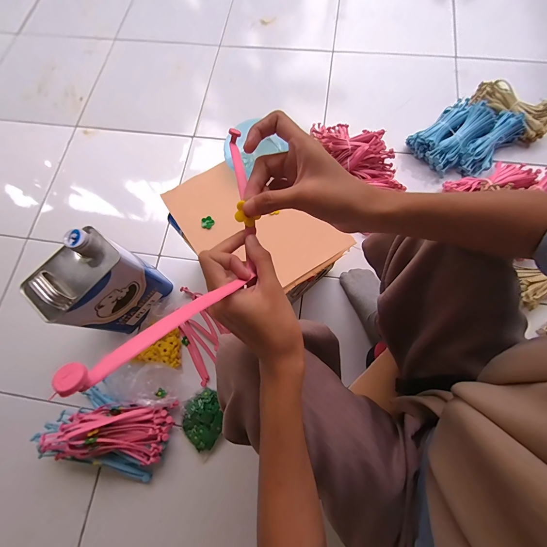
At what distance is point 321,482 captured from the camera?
0.976 feet

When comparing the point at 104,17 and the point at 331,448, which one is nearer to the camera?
the point at 331,448

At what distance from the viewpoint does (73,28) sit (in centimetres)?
101.5

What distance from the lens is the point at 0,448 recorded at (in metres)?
0.640

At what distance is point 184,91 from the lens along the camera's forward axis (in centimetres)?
96.5

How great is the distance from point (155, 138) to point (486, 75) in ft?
3.434

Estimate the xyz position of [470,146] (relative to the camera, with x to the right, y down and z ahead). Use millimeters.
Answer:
(511, -331, 717)

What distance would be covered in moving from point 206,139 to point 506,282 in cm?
79.9

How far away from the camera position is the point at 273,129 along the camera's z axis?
0.232m

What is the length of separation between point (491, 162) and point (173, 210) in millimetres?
810

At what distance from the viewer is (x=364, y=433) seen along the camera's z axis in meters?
0.307

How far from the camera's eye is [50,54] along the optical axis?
99.7 centimetres

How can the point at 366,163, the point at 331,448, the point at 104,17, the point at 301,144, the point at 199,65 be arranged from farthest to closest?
the point at 104,17, the point at 199,65, the point at 366,163, the point at 331,448, the point at 301,144

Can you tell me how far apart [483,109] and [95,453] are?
3.851 feet

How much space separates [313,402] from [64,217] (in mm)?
897

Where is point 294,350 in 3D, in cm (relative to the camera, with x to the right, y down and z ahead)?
(1.7, 6.4, 23.1)

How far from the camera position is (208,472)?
0.607 m

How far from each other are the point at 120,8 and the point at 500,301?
154.5cm

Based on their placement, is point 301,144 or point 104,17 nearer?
point 301,144

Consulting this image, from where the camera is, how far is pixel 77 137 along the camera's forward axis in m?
0.851

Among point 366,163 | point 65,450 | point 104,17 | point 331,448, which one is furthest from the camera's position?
point 104,17

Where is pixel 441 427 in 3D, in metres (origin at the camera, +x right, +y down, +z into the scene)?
(0.161, 0.148, 0.265)

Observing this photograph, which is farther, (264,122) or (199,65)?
(199,65)
